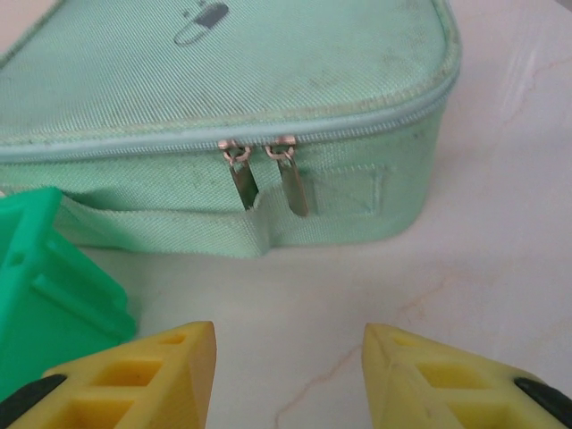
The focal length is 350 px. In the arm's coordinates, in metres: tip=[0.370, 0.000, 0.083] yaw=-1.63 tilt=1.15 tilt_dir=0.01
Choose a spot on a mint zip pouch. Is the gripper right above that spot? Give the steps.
Mint zip pouch: at (225, 127)
Where the gripper would land: (315, 397)
Error right in the picture ~ -0.021 m
Error up in the picture ~ 0.074 m
Picture right, in the arm's axes = (cos(yaw), sin(yaw)) = (cos(-1.63), sin(-1.63)) = (-0.059, -0.998)
Picture up, in the arm's axes = (-sin(yaw), cos(yaw)) = (0.998, -0.059)
Move = error right * picture right + error up * picture up = -0.021 * (-0.059, -0.998) + 0.074 * (0.998, -0.059) = (0.075, 0.017) m
Target = tip + move = (0.370, 0.000) + (0.075, 0.017) = (0.445, 0.017) m
Length of the move = sqrt(0.075**2 + 0.017**2) = 0.077 m
Lined up (within 0.02 m)? 0.077 >= 0.02, so no
